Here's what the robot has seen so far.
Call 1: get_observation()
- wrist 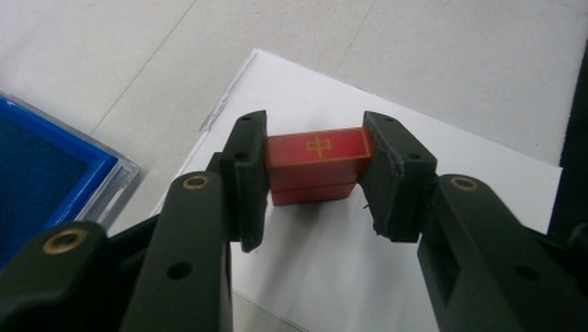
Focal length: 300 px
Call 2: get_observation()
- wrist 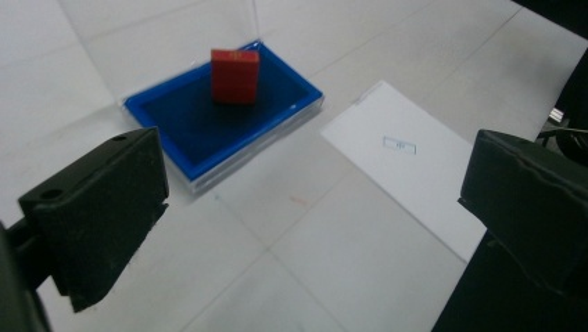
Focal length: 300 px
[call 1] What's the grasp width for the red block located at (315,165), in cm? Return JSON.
{"result_cm": 3.3}
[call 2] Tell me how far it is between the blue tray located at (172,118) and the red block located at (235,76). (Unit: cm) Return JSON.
{"result_cm": 5.5}
